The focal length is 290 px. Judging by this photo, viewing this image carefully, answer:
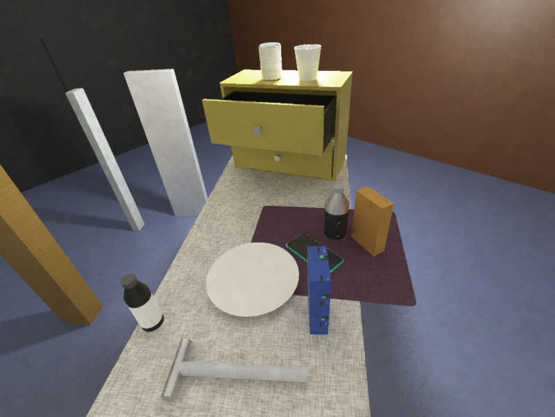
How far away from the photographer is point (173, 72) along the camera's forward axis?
1750 mm

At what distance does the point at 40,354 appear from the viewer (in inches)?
61.29

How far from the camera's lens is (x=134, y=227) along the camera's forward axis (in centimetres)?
229.5

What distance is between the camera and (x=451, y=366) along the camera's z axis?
136.2cm

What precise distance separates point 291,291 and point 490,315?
1.419 meters

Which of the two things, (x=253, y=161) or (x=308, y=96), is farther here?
(x=253, y=161)

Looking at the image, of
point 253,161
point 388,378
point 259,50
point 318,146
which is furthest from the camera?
point 388,378

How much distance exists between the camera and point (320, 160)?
1079mm

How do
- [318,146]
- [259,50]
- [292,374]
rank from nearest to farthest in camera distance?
[292,374] < [318,146] < [259,50]

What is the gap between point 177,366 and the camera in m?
0.580

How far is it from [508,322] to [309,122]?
152.8 cm

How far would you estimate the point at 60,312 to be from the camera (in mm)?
1634

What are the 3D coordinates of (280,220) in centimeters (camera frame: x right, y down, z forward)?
(1.0, 4.0, 95.7)

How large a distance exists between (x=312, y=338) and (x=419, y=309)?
1229 millimetres

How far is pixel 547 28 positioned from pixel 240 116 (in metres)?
2.311

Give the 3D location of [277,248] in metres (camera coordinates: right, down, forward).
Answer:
(0.001, 0.114, 0.836)

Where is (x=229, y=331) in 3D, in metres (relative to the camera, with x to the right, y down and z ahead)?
(-0.109, 0.277, 0.661)

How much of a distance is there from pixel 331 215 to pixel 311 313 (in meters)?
0.295

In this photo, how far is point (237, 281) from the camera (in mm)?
765

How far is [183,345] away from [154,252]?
164.9cm

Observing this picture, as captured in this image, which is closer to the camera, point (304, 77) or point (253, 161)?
point (304, 77)

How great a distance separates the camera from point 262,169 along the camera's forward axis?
4.006ft
